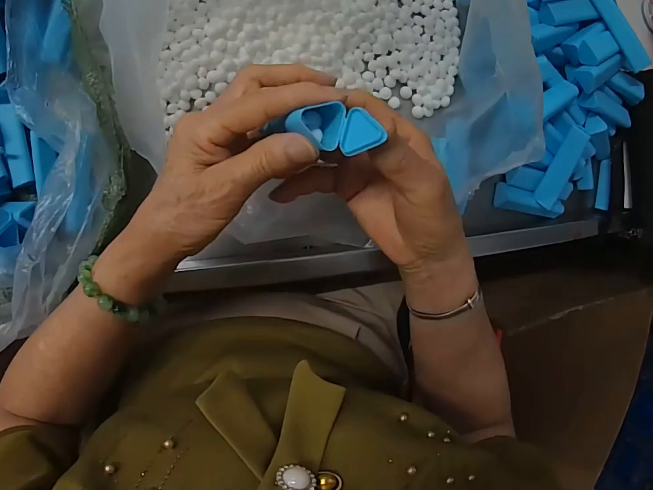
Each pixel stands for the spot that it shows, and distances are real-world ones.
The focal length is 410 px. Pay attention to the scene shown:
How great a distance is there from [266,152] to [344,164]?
0.252 feet

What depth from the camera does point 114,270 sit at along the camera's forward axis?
21.8cm

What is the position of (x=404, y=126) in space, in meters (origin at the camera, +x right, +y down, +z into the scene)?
(0.048, -0.068, 0.230)

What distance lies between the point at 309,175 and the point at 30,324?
0.251m

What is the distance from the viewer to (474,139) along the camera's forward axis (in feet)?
1.043

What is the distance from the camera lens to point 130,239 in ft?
0.705

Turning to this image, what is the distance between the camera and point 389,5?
1.053 ft

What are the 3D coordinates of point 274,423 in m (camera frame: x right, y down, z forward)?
(-0.025, 0.099, 0.209)

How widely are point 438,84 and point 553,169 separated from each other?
0.478 feet

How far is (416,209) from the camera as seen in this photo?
0.739 ft

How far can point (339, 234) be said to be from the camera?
0.367 meters

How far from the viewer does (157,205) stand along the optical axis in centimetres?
20.9

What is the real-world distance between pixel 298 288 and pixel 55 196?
25.5 cm

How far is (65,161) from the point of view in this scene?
21.5 cm

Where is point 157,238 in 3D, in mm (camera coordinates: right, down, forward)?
(-94, -3, 213)

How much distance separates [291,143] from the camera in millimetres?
206
